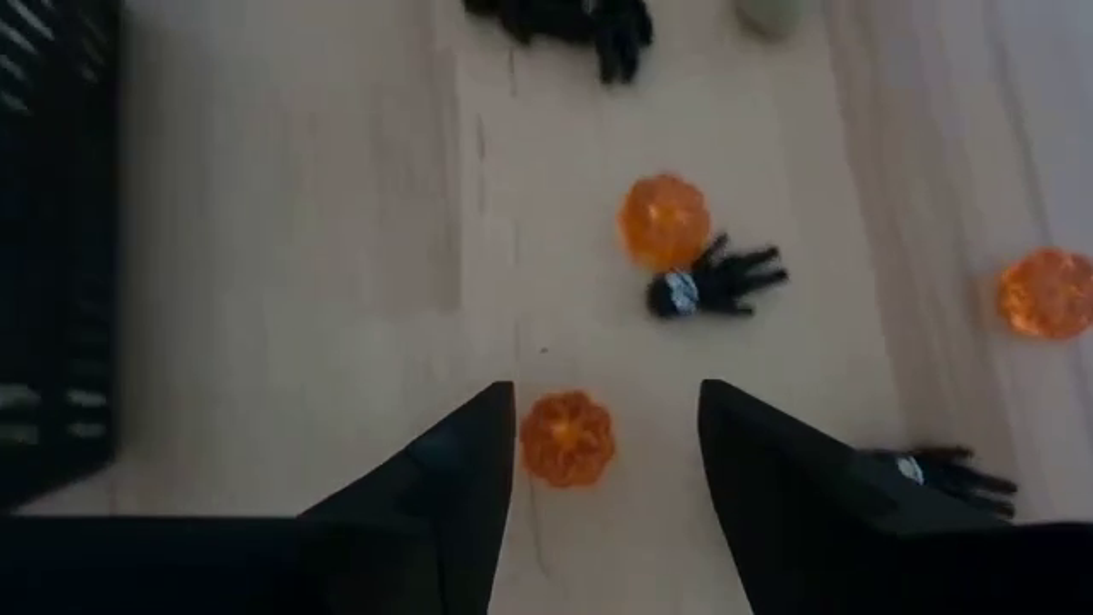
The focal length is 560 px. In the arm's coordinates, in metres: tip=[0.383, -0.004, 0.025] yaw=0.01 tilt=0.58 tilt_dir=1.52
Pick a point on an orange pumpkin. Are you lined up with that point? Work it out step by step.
Orange pumpkin: at (566, 438)
Where the gripper would land: (593, 410)
Offset right in the picture ≈ -0.007 m
Offset up in the picture ≈ -0.006 m
Picture right, in the arm's axes = (cos(yaw), sin(yaw)) = (cos(0.01), sin(0.01)) = (1.000, 0.010)
Picture up, in the arm's axes = (-sin(yaw), cos(yaw)) = (-0.010, 1.000)
Move = offset right × picture right + offset up × picture up = -0.007 × (1.000, 0.010) + (-0.006) × (-0.010, 1.000) = (-0.007, -0.006) m
Goal = tip + move = (0.383, -0.004) + (-0.007, -0.006) = (0.376, -0.010) m
Distance to move = √((-0.007)² + (-0.006)²) = 0.009 m
Lined up (within 0.02 m)? 0.009 < 0.02, so yes
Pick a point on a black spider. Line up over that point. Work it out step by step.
Black spider: at (719, 282)
Where the gripper would land: (593, 410)
Offset right in the picture ≈ 0.030 m
Offset up in the picture ≈ 0.031 m
Picture right, in the arm's axes = (cos(yaw), sin(yaw)) = (cos(0.01), sin(0.01)) = (1.000, 0.010)
Picture up, in the arm's axes = (-sin(yaw), cos(yaw)) = (-0.010, 1.000)
Move = offset right × picture right + offset up × picture up = 0.030 × (1.000, 0.010) + 0.031 × (-0.010, 1.000) = (0.030, 0.031) m
Goal = tip + move = (0.383, -0.004) + (0.030, 0.031) = (0.413, 0.027) m
Distance to move = √(0.030² + 0.031²) = 0.043 m
Lined up already (within 0.02 m)? 0.043 ≥ 0.02, so no
